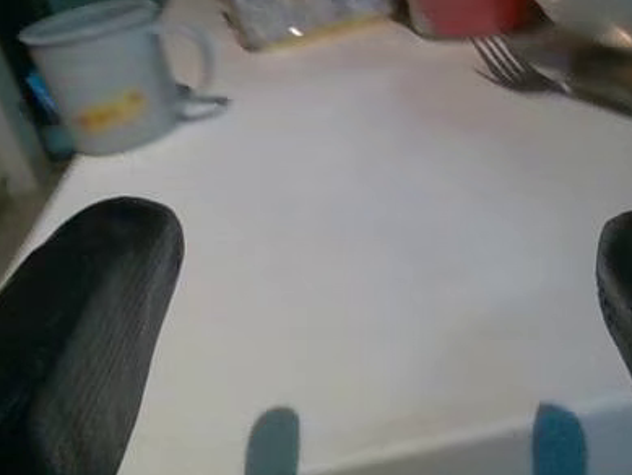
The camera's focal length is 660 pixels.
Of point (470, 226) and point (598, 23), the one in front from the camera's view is point (470, 226).
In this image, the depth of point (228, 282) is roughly 11 inches.
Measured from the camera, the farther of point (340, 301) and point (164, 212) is point (340, 301).
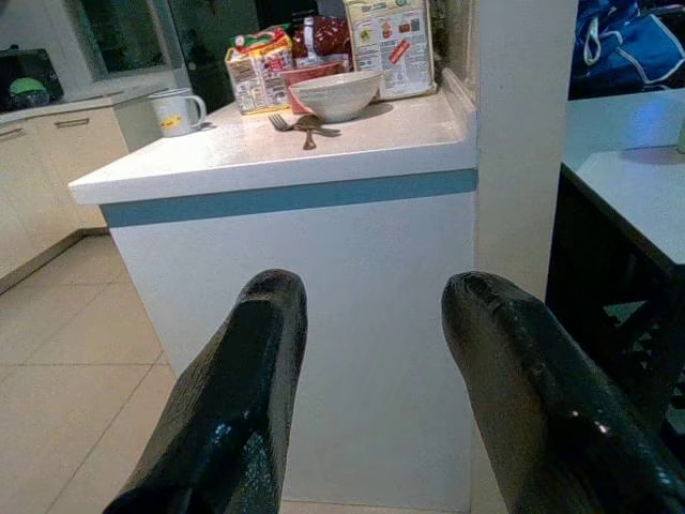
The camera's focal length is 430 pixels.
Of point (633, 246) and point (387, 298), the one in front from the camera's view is point (633, 246).
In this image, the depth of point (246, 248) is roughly 25 inches.
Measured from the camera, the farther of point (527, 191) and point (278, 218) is point (278, 218).
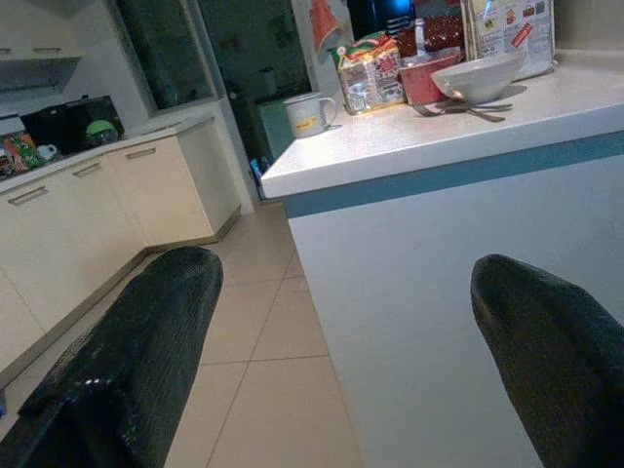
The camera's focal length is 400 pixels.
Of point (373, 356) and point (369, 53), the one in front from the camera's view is point (373, 356).
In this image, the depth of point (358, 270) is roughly 26 inches.
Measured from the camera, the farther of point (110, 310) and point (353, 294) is point (353, 294).
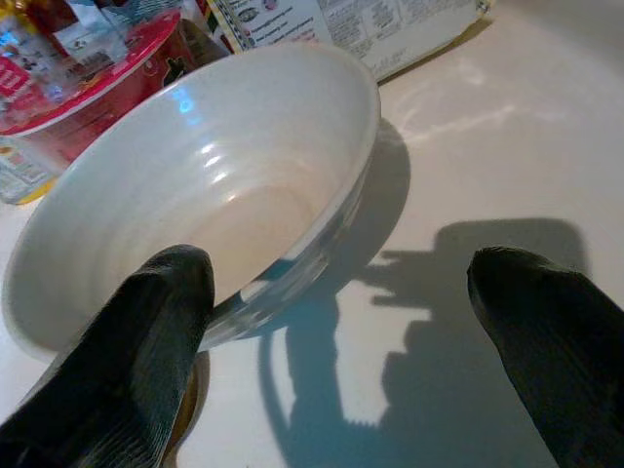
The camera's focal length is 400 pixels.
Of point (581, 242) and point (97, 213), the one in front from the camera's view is point (581, 242).
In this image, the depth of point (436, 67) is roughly 9 inches.
